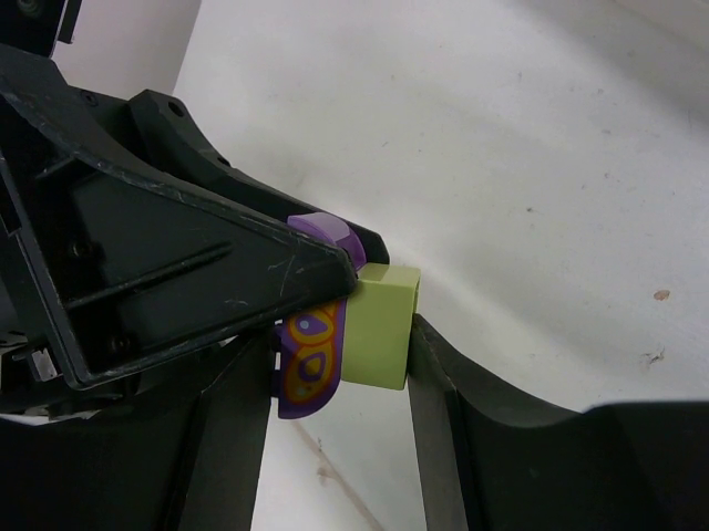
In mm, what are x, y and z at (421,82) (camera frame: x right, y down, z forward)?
(41, -117, 274)

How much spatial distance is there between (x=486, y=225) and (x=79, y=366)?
194 millimetres

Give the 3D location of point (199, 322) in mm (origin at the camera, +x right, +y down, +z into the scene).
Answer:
(-46, 16, 129)

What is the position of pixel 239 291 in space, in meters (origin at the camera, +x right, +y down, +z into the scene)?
(-0.033, 0.006, 0.125)

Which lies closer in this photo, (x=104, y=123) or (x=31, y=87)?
(x=31, y=87)

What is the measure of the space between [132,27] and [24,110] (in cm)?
50.6

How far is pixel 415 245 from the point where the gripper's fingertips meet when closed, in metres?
0.130

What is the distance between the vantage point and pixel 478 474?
60mm

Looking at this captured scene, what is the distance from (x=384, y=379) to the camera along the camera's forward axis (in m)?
0.128

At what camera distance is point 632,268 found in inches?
7.46

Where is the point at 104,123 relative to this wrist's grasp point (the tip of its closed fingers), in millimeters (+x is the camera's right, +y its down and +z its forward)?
(-90, -74, 14)

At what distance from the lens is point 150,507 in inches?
2.40

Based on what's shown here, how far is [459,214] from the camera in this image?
0.249 meters

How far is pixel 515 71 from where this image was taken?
23.2 centimetres

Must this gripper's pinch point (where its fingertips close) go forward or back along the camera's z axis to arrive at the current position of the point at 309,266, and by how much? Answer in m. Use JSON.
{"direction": "back", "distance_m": 0.030}

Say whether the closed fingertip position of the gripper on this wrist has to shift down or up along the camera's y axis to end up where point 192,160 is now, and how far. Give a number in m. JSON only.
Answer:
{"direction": "up", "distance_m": 0.061}

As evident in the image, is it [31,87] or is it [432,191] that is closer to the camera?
[31,87]

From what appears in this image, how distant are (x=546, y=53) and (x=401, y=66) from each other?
0.096 metres

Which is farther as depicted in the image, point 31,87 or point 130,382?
point 130,382

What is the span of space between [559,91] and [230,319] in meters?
0.194

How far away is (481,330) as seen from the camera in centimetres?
23.5

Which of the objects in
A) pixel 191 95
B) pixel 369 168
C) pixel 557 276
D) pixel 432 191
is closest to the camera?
pixel 557 276

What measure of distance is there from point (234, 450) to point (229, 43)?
1.468 feet

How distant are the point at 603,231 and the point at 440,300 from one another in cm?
9.1

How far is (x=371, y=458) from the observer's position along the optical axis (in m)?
0.277

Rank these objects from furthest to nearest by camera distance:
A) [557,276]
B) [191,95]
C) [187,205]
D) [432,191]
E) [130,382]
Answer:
[191,95] → [432,191] → [557,276] → [130,382] → [187,205]

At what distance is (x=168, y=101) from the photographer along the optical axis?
0.602ft
